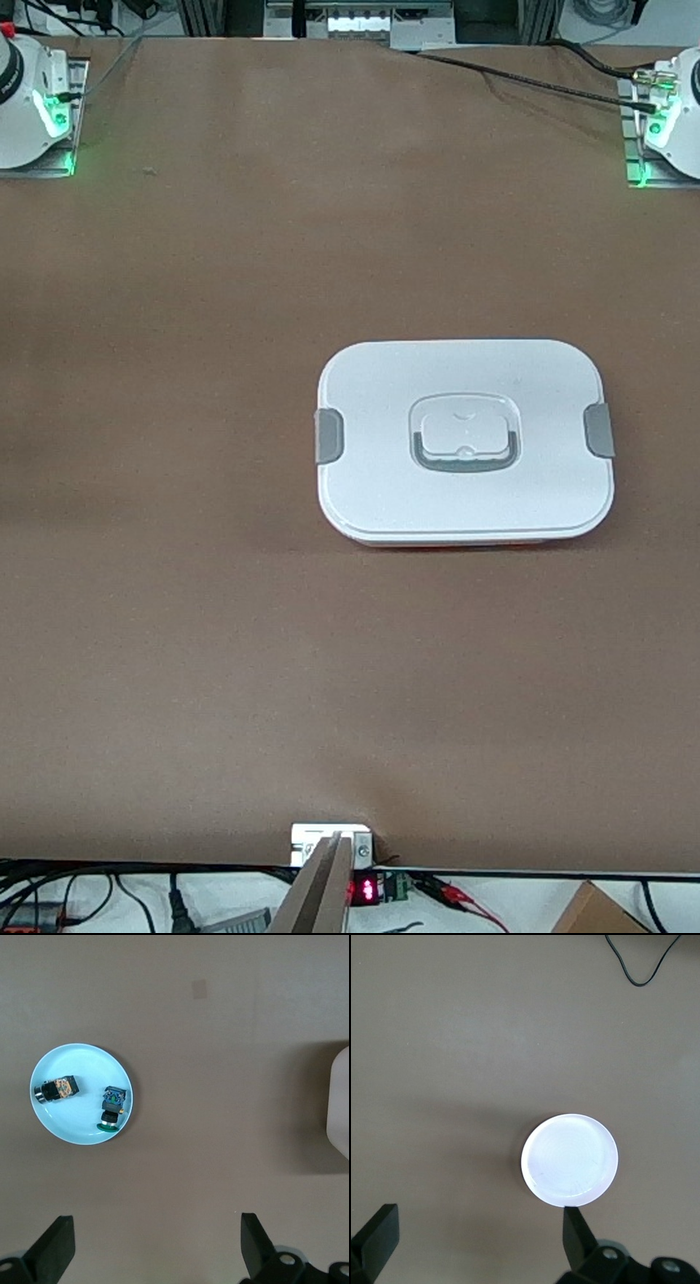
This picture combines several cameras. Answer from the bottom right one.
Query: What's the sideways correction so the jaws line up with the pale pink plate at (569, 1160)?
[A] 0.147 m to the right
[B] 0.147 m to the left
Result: [A]
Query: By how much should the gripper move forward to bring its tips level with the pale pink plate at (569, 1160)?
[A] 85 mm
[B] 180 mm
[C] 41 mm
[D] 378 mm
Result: [D]
